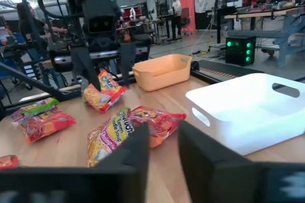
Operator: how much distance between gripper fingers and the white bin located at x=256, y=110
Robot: 38.7 cm
